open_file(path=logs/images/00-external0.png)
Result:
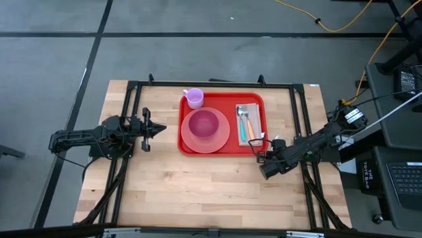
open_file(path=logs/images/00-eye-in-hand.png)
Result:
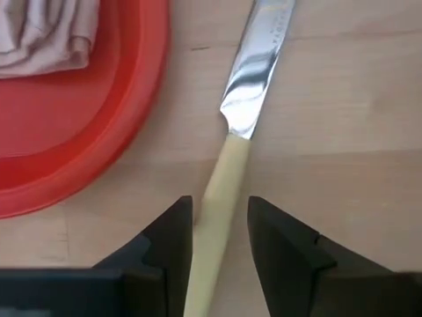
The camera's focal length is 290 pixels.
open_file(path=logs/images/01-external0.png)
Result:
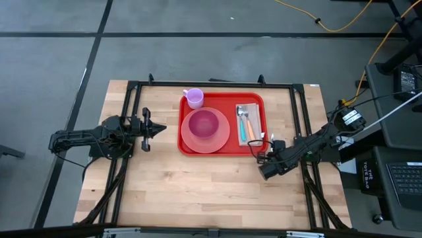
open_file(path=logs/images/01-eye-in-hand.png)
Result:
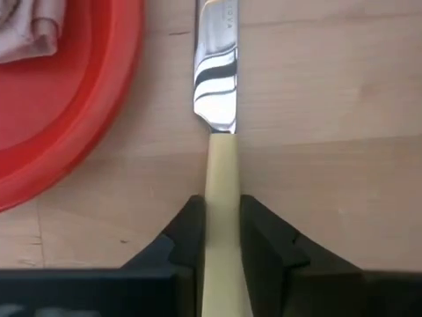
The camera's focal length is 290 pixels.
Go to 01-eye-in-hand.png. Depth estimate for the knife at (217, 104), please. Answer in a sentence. It's 97 mm away.
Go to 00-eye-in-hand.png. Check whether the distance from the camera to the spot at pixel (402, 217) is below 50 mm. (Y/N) N
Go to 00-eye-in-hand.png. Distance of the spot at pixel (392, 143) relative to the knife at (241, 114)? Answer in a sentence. My estimate is 60 mm.
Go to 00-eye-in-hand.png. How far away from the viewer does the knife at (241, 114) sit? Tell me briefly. About 110 mm from the camera.
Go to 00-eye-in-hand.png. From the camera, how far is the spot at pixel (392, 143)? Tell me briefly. Looks like 114 mm.
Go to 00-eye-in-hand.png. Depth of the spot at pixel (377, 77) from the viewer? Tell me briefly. Looks like 112 mm.
